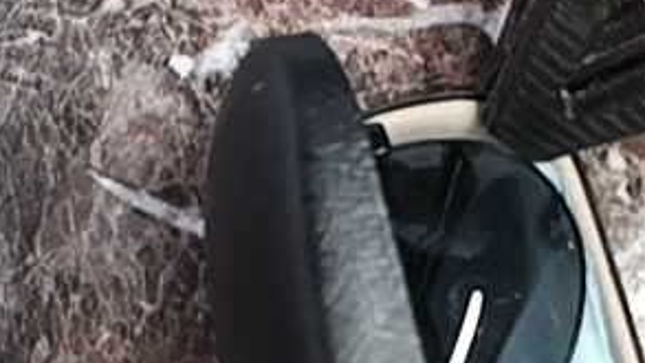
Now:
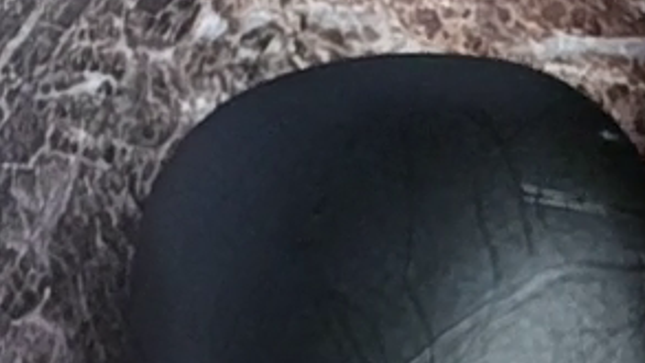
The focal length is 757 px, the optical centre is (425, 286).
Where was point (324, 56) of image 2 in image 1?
[185, 26]
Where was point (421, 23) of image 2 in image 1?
[250, 6]
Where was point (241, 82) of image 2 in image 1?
[129, 41]
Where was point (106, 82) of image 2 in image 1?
[41, 37]
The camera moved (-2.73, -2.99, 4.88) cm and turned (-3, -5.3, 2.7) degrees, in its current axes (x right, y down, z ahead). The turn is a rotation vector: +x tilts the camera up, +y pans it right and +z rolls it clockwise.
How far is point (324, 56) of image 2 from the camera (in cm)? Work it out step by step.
In image 1: (185, 26)
Lens distortion: too large to triangulate
Depth by eye ≈ 11.0 cm
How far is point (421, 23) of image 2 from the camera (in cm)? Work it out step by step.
In image 1: (250, 6)
Lens distortion: too large to triangulate
Depth by eye ≈ 11.1 cm
